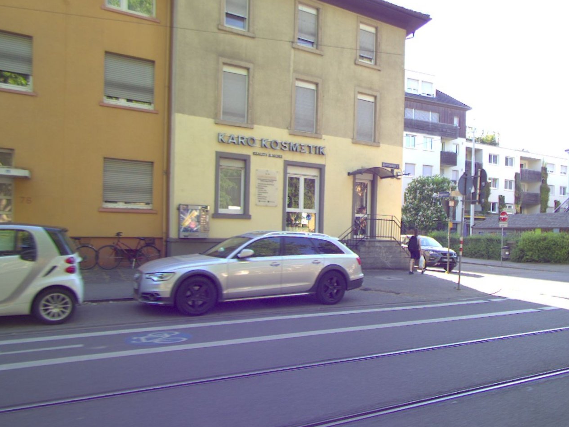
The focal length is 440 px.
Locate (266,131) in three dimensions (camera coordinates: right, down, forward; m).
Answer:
(-0.58, -2.71, 15.71)

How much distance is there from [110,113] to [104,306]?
782cm

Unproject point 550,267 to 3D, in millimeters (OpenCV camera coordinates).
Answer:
(12706, 2481, 19894)

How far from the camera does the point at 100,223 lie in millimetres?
14262

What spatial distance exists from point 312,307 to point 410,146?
38.4 metres

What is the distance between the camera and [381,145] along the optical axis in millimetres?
17769

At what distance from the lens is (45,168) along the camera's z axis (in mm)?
13711

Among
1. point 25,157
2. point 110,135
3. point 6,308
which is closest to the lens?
point 6,308

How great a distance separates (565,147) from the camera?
41.6 meters

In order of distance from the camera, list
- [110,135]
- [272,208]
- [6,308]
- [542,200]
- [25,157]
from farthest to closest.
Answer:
[542,200] → [272,208] → [110,135] → [25,157] → [6,308]

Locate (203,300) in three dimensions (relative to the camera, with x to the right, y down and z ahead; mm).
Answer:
(-1466, 1545, 8294)

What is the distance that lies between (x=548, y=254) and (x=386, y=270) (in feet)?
51.0

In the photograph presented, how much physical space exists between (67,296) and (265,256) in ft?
11.2

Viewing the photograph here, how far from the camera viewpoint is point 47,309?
7485mm

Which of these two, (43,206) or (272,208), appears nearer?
(43,206)

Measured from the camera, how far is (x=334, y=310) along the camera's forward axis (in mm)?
8353

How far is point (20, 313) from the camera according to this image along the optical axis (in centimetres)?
780

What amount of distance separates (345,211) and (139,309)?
33.6ft

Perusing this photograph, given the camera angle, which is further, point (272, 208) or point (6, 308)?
point (272, 208)

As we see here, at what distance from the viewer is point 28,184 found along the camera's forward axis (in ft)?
44.4

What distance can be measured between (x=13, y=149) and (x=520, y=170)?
55.6 metres

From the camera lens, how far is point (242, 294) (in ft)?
28.5

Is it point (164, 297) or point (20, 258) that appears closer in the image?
point (20, 258)
